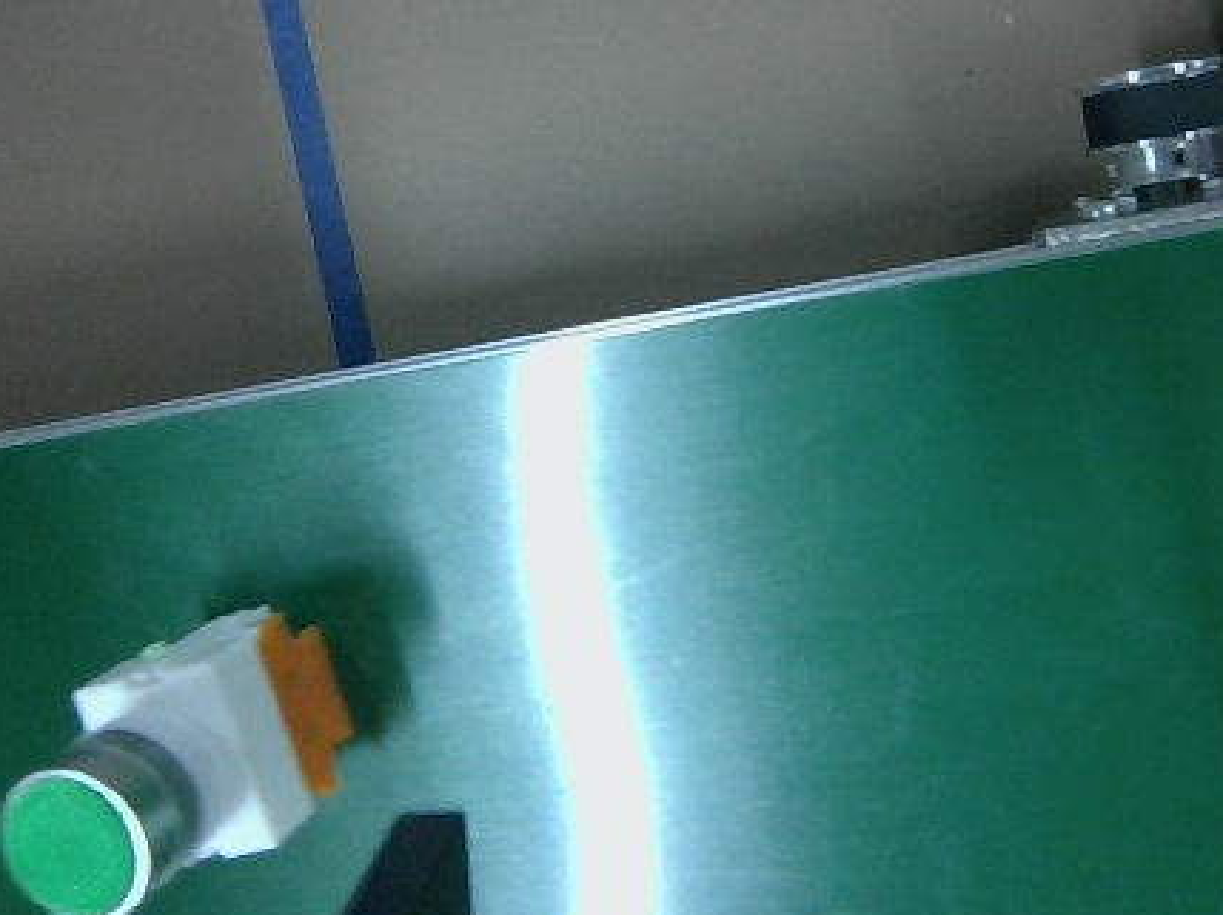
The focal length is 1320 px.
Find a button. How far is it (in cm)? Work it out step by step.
Pixel: (175, 756)
Opposite edges: (122, 665), (213, 858)
Span in the image = sqrt((213 - 122)^2 + (858 - 665)^2) = 213 px
Actual span ≈ 4.0 cm
Depth = focal length * actual span / span in the image = 1320 * 4.0 / 213 = 24.8 cm
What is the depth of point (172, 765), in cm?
23.9
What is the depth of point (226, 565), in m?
0.27
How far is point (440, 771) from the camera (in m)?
0.27
